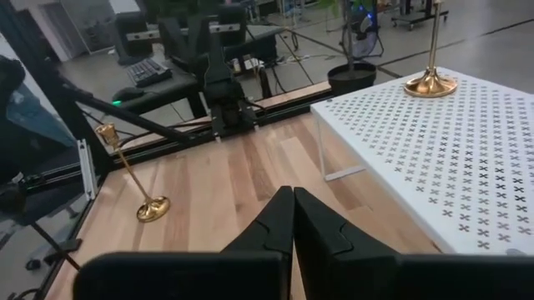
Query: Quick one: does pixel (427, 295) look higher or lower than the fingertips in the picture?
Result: Lower
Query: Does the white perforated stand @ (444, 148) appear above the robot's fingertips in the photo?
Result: Yes
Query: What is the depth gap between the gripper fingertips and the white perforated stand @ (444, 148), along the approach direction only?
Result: Around 0.170 meters
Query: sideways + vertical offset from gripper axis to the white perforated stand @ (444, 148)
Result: Right by 0.174 meters and down by 0.040 meters
